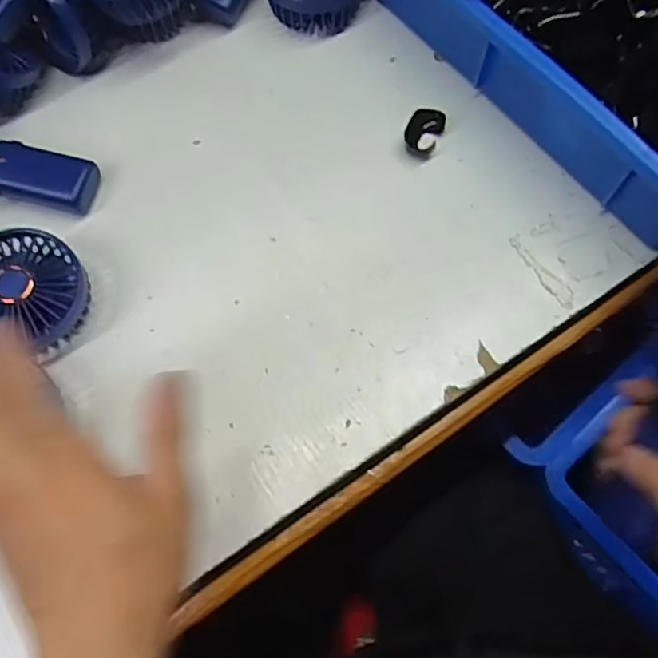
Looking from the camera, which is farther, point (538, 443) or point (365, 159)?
point (538, 443)

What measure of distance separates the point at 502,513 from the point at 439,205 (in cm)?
29.9

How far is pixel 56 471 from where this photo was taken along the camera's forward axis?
244 millimetres

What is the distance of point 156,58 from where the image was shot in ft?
1.783

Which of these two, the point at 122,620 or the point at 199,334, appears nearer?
the point at 122,620

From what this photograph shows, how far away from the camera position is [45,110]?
20.34 inches

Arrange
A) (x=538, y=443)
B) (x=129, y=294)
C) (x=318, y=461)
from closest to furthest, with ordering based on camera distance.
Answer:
(x=318, y=461)
(x=129, y=294)
(x=538, y=443)

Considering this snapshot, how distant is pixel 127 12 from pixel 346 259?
27.0 cm

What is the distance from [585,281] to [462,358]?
0.390ft

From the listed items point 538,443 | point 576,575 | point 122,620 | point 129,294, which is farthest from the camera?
point 538,443

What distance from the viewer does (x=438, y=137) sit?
1.644 feet

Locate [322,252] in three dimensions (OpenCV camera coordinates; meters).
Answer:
(-0.005, -0.060, 0.461)

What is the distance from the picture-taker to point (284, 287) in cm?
45.2

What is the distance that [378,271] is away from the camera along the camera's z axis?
1.496 feet

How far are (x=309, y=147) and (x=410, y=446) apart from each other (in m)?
0.263

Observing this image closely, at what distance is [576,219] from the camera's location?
472mm

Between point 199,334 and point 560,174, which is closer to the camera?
point 199,334

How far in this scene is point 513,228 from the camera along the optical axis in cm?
47.1

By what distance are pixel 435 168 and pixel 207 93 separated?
0.709 ft

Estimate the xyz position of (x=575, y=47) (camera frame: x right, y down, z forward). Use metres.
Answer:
(0.203, -0.231, 0.484)

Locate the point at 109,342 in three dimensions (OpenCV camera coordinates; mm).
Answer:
(-164, 10, 438)

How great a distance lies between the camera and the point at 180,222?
1.564 ft

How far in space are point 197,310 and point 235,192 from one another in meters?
0.109
